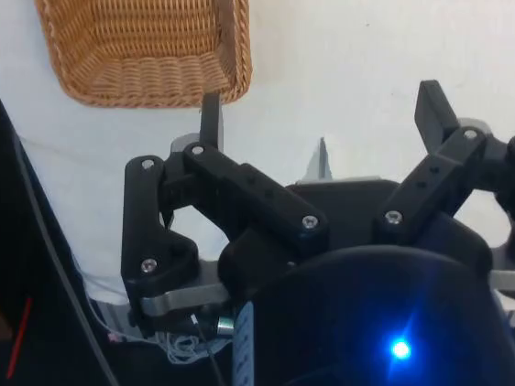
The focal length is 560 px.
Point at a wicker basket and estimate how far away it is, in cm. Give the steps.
Pixel: (145, 24)
Edges: (43, 26), (247, 26)
Apparent size = 247 - 43 = 204 px
True size ≈ 18.9 cm
Depth = focal length × true size / apparent size = 560 × 18.9 / 204 = 51.9 cm
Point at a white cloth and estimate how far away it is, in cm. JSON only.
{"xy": [356, 24], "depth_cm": 58.9}
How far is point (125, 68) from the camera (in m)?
0.60
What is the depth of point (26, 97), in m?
0.65
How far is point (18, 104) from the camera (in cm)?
65.8
